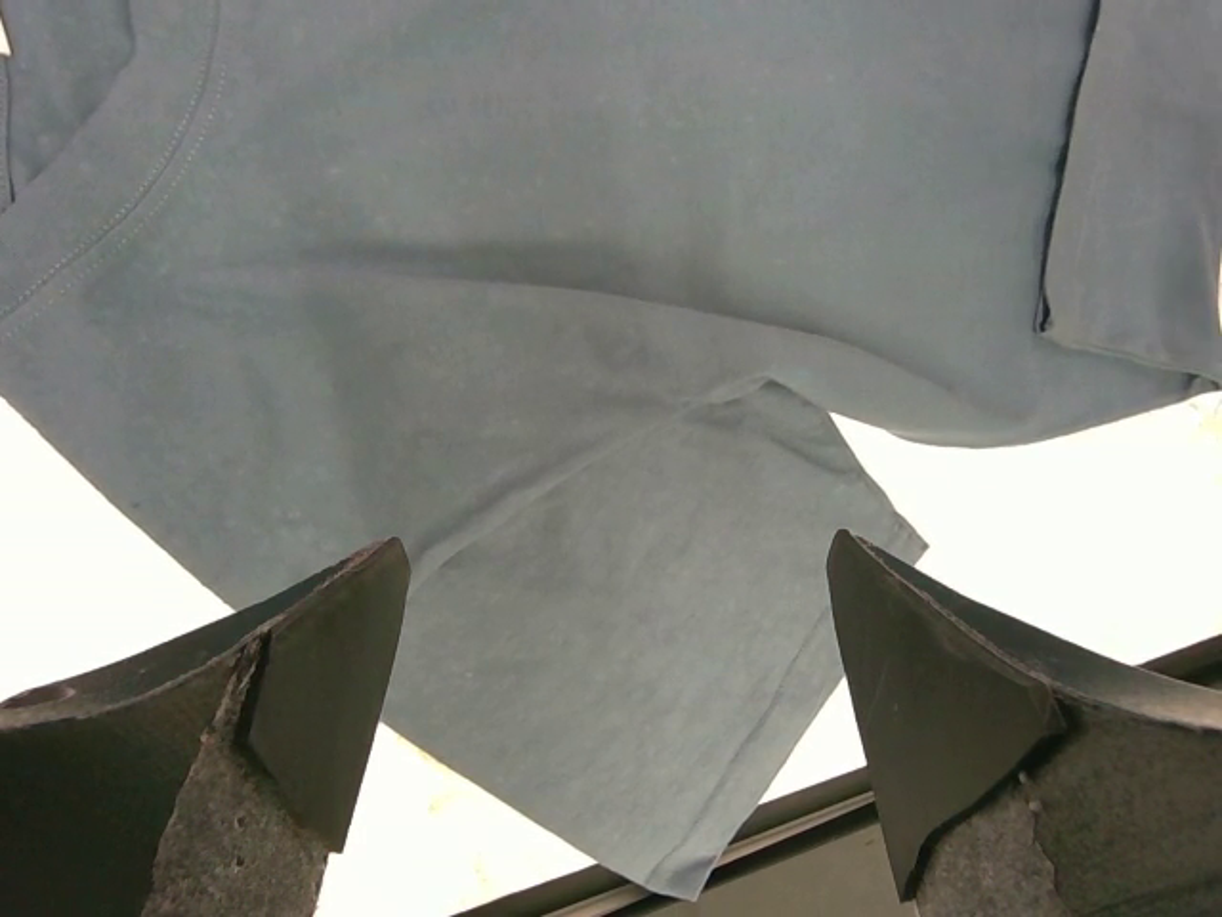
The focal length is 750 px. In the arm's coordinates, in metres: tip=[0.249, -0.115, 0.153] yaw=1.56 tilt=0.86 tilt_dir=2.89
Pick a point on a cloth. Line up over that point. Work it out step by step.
Cloth: pixel (516, 287)
Where the gripper would land: (518, 491)
Gap right in the image: about -0.001 m
Gap up in the image: about 0.077 m
Image right, in the arm's axes = (cos(yaw), sin(yaw)) = (cos(1.56), sin(1.56)) = (0.011, 1.000)
Image up, in the arm's axes = (-sin(yaw), cos(yaw)) = (-1.000, 0.011)
Move = gap right * image right + gap up * image up = -0.001 * (0.011, 1.000) + 0.077 * (-1.000, 0.011) = (-0.077, 0.000) m
New position = tip + move = (0.249, -0.115) + (-0.077, 0.000) = (0.172, -0.115) m
Length of the move = sqrt((-0.077)^2 + 0.000^2) = 0.077 m
Lined up to begin with (within 0.02 m)? 0.077 >= 0.02, so no
